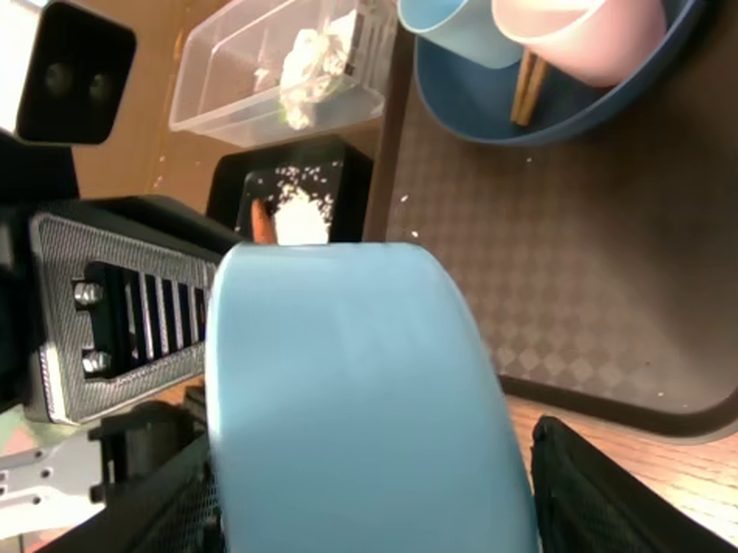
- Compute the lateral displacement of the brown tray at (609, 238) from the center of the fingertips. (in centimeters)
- right 14.0 cm
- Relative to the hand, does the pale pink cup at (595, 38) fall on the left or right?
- right
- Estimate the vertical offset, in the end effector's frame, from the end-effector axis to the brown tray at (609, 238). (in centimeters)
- down 3.3 cm
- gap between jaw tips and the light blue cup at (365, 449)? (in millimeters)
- 21 mm
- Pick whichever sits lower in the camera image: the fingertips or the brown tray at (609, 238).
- the fingertips
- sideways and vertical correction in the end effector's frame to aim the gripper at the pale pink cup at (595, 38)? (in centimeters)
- right 11.2 cm, then up 7.6 cm
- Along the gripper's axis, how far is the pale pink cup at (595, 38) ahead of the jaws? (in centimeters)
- 21.6 cm
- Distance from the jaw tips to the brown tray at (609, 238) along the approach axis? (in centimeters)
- 21.5 cm
